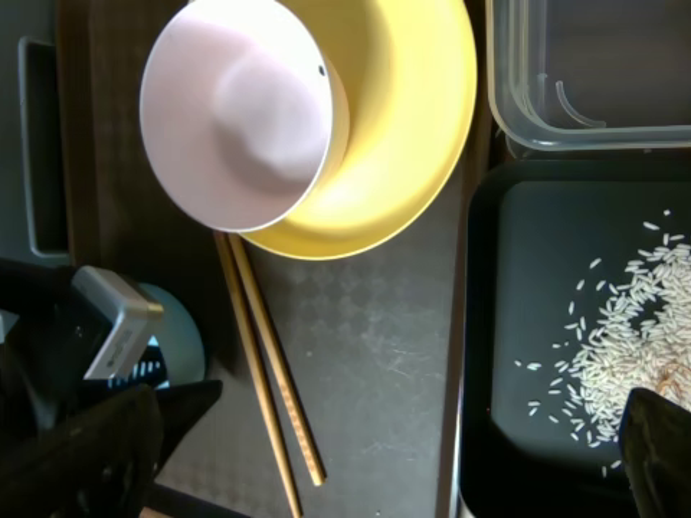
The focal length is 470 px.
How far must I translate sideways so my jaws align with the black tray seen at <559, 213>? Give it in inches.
About 3.5 in right, I think.
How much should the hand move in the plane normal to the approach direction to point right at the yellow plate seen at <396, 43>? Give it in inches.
Move 0.2 in right and 2.8 in up.
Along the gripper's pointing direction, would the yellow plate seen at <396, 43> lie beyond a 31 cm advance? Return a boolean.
False
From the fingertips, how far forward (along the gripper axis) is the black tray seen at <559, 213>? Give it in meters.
Around 0.154 m forward.
